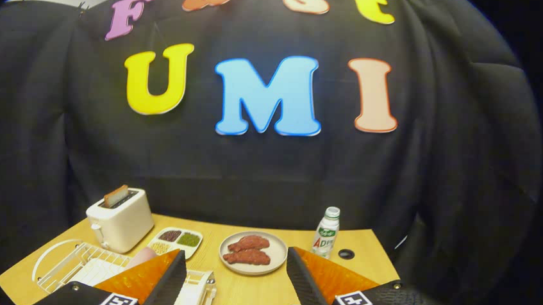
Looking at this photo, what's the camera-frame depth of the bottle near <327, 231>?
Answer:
about 46.2 cm
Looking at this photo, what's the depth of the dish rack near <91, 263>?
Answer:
about 33.5 cm
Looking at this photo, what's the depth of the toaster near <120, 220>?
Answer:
about 43.8 cm
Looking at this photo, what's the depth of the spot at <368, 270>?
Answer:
about 44.7 cm
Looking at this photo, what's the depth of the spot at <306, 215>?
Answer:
about 69.4 cm
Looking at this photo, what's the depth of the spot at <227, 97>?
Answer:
about 64.3 cm
